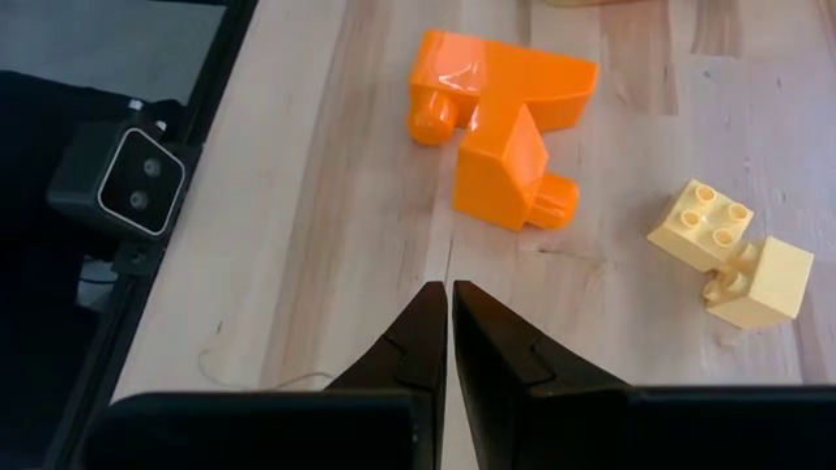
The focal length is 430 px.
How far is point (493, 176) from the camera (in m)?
0.183
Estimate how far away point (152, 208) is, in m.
0.211
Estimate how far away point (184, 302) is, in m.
0.217
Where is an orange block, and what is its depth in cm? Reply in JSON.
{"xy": [483, 98], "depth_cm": 18.0}
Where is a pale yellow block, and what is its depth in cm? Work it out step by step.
Position in the image: (698, 230)
Opposite edges: (680, 259), (721, 194)
Apparent span = sqrt((721 - 680)^2 + (259 - 194)^2) = 77 px
Real span: about 3.5 cm
Distance from the camera = focal length * real span / apparent span = 430 * 3.5 / 77 = 19.5 cm
